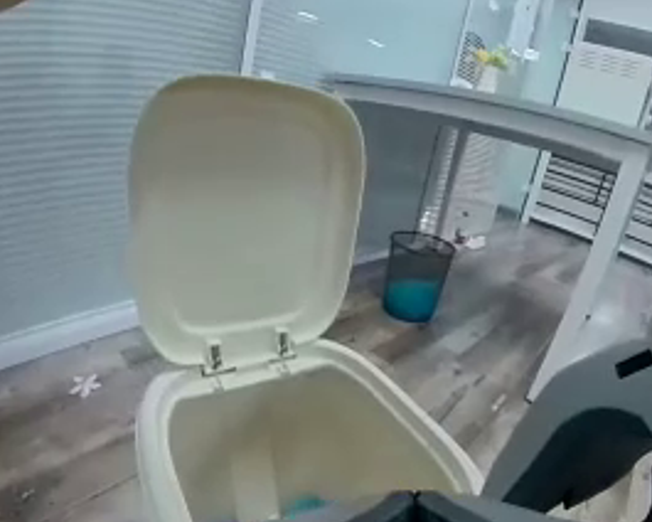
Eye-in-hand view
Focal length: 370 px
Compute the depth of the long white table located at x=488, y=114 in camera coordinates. The camera is separated from the long white table located at x=488, y=114 by 864 mm.
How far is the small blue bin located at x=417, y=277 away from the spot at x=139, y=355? The distance from the small blue bin located at x=417, y=277 to the spot at x=139, y=355 is 888 mm.
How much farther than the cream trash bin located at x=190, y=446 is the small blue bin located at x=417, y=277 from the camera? The depth of the small blue bin located at x=417, y=277 exceeds that of the cream trash bin located at x=190, y=446 by 936 mm.
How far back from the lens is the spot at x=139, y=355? Looking through the camera, the spot at x=139, y=355 is about 958 mm away.
